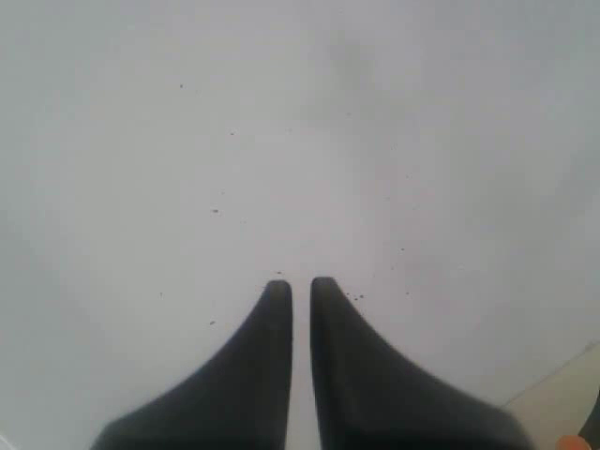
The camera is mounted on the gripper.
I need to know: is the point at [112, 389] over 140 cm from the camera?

Nope.

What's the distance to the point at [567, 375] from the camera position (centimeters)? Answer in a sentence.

The estimated depth of the point at [567, 375] from the camera is 77.0 cm.

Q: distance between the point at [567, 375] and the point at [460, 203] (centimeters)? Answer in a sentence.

The actual distance between the point at [567, 375] and the point at [460, 203] is close to 36.7 cm.

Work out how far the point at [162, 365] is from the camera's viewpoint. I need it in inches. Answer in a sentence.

The point at [162, 365] lies at roughly 25.5 in from the camera.

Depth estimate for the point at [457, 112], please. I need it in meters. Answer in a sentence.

The z-distance from the camera to the point at [457, 112] is 0.638 m.

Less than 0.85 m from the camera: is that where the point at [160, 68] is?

Yep.

